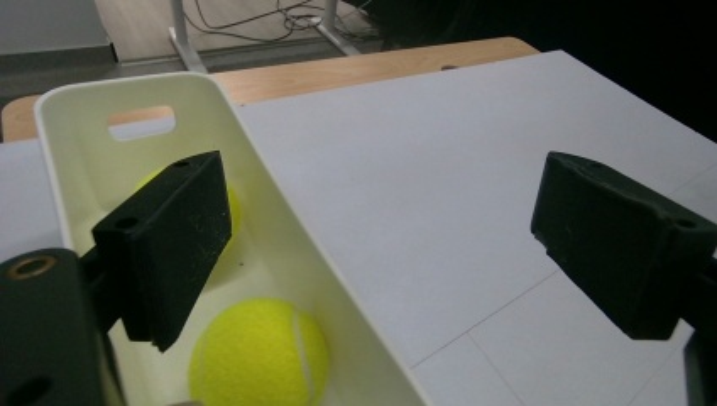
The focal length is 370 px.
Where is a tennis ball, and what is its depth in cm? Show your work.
Position in the image: (259, 354)
Edges: (193, 351), (327, 351)
Size in the image = 327 - 193 = 134 px
Physical size: about 6.4 cm
Distance from the camera = focal length * physical size / size in the image = 370 * 6.4 / 134 = 17.7 cm
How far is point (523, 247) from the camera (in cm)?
32.1
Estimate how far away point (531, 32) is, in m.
1.388
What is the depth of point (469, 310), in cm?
26.8
